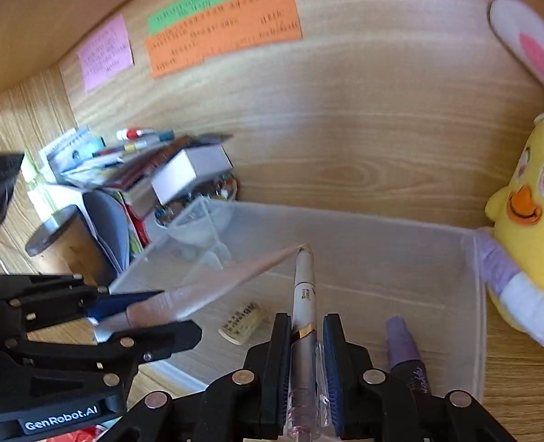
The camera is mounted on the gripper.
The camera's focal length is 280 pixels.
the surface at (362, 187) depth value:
0.299 m.
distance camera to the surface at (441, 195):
0.261 m.
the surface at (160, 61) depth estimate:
0.308 m.
